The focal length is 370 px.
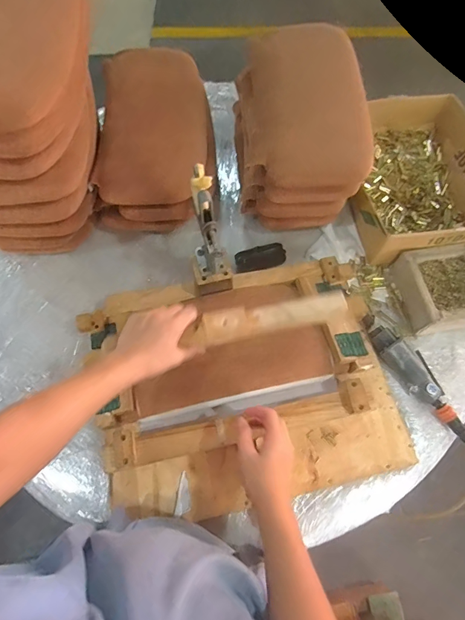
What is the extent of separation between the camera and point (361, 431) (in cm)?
67.9

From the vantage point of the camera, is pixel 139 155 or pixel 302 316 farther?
pixel 139 155

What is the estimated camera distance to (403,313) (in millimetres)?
792

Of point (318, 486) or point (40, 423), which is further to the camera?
point (318, 486)

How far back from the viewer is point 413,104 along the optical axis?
90.9cm

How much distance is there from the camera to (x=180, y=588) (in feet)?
1.10

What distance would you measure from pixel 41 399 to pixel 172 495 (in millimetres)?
315

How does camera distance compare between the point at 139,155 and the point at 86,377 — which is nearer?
the point at 86,377

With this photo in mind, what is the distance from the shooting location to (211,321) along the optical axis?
1.942ft

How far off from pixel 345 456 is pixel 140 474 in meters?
0.37

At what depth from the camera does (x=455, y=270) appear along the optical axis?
31.43 inches

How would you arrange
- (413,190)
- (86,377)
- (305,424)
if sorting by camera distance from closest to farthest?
(86,377)
(305,424)
(413,190)

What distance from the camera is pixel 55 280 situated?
81.2cm

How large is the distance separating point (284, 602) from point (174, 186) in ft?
2.23

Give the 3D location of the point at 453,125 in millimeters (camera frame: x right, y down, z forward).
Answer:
(544, -453, 911)

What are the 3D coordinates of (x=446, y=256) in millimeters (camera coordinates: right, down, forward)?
(460, -114, 792)

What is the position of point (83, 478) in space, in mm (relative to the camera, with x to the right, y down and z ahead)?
(-266, 302, 658)

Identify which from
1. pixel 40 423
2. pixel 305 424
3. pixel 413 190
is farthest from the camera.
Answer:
pixel 413 190

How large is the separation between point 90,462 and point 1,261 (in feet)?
1.62

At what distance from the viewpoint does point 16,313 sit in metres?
0.77

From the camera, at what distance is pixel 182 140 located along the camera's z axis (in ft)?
2.44

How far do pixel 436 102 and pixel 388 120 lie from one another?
0.12 meters

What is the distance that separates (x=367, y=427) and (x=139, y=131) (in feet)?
2.34
